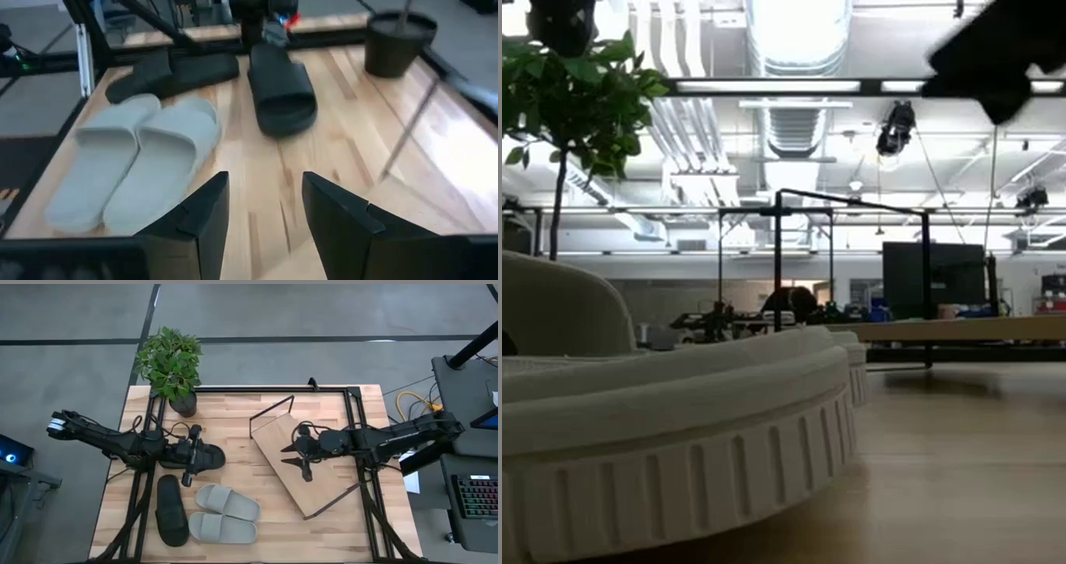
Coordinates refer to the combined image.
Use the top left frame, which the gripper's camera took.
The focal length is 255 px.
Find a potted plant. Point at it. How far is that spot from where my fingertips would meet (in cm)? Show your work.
Where the fingertips would meet: at (271, 181), depth ≈ 10.9 cm
Potted plant: at (400, 43), depth ≈ 43.6 cm
Forward = object depth − fingertip depth = 43.6 − 10.9 = 32.7 cm
Right of the fingertips ≈ 25.7 cm
Down from the fingertips ≈ -18.3 cm
Straight-line distance = √(forward² + right² + down²) = √(32.7² + 25.7² + (-18.3)²) = 45.4 cm
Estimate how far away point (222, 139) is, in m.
0.422
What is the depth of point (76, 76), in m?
0.598
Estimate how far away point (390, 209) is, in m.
0.317
